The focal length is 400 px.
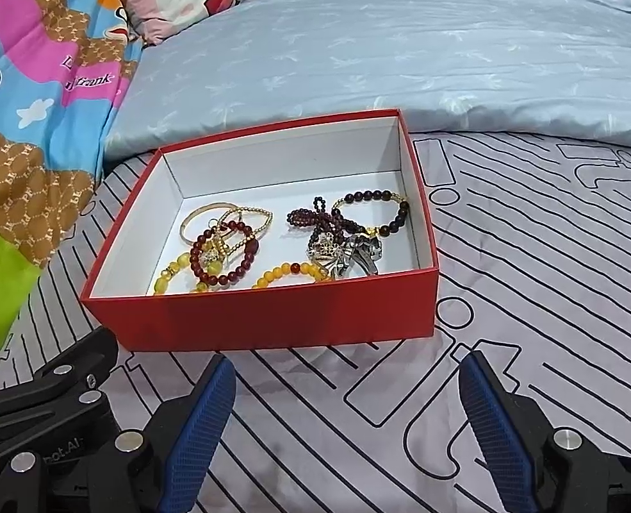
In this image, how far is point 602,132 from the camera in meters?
0.332

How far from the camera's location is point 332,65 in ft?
1.577

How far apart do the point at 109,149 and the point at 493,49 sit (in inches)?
21.55

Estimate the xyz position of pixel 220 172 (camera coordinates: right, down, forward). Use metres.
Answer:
(-0.092, -0.081, 0.369)

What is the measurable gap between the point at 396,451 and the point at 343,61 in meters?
0.468

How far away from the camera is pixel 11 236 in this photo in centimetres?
38.4

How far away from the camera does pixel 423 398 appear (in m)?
0.214

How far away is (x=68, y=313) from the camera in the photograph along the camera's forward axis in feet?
1.026

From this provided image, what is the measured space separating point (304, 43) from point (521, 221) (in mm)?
453

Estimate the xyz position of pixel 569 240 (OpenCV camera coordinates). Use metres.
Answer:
(0.198, -0.013, 0.265)

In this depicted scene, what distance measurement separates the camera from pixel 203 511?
19.0 cm

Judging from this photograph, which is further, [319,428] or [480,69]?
[480,69]

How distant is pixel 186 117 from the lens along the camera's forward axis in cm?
44.7

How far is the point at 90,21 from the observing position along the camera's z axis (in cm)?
60.8

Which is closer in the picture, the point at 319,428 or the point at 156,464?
the point at 156,464

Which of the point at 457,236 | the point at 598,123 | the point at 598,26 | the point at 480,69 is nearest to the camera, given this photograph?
the point at 457,236

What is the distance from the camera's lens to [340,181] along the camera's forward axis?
14.27 inches

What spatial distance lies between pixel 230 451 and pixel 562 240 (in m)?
0.280

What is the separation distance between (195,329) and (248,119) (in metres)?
0.265

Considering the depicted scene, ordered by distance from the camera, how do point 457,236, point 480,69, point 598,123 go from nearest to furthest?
1. point 457,236
2. point 598,123
3. point 480,69

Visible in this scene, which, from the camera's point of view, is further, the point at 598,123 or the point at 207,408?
the point at 598,123

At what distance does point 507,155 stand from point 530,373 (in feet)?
0.752

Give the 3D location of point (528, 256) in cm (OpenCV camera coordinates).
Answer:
(15.7, -0.1, 26.4)
